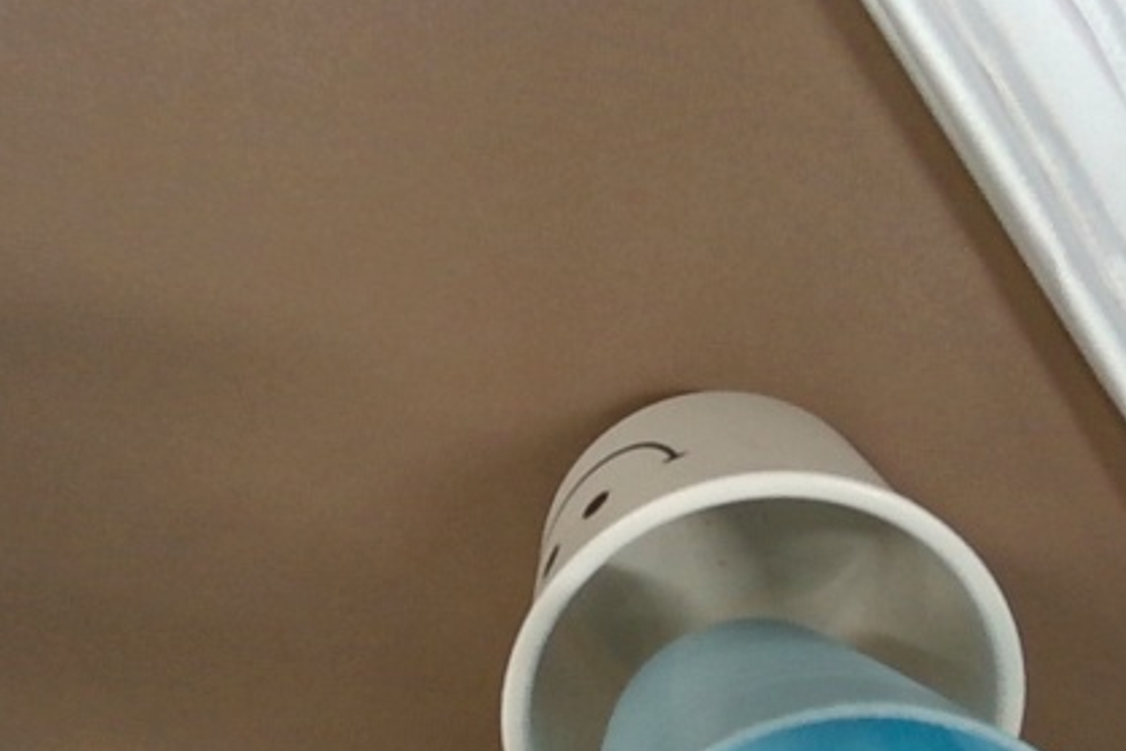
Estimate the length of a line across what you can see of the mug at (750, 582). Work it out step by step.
True span: about 8.4 cm
Edges: (520, 627), (962, 542)
Span in the image = sqrt((962 - 520)^2 + (627 - 542)^2) = 450 px
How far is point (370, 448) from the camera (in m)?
0.252
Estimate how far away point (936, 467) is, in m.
0.256
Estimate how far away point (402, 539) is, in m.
0.257
